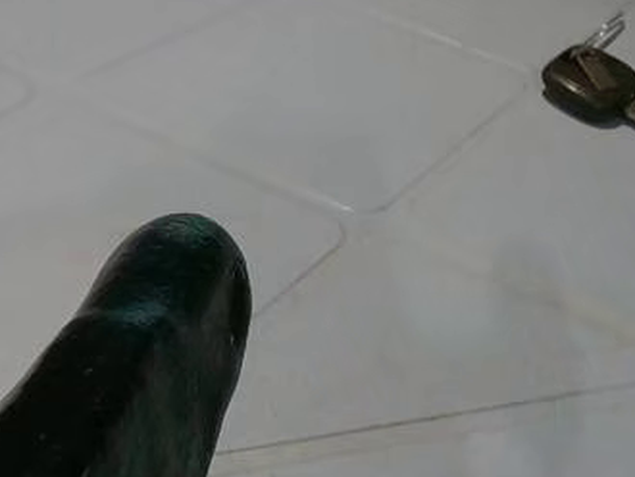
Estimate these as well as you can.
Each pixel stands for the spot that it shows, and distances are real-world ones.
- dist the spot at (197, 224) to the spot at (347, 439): 8.9 centimetres.
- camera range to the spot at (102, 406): 6.7 centimetres.
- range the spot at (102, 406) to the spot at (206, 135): 18.9 centimetres.
